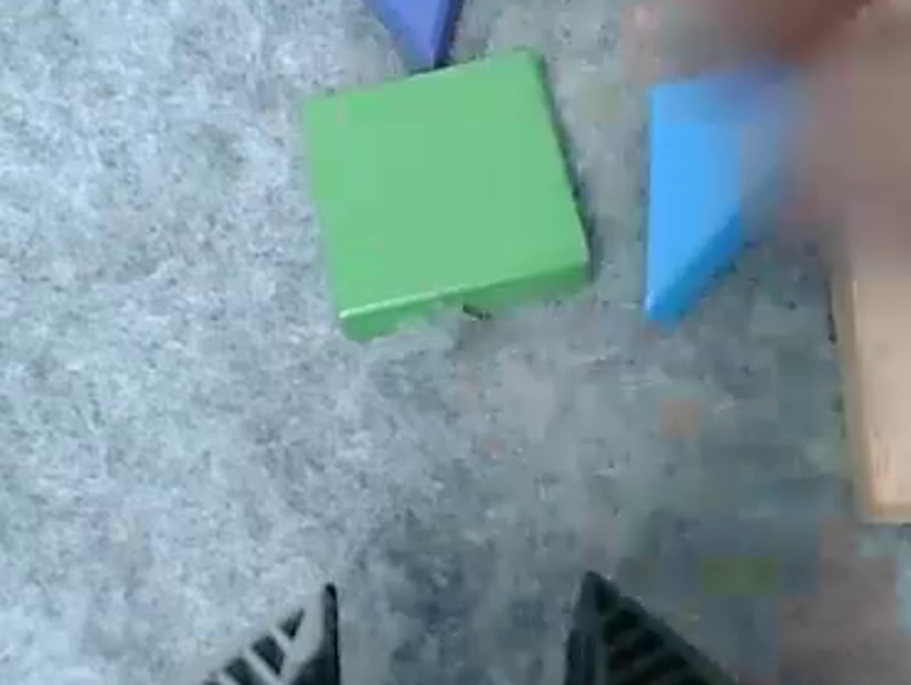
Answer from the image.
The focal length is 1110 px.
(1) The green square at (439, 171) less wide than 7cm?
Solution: Yes
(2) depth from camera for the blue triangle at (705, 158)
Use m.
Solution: Roughly 0.149m
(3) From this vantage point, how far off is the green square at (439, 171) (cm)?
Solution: Roughly 15.5cm
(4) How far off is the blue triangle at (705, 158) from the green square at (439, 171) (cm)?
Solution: Roughly 3.6cm
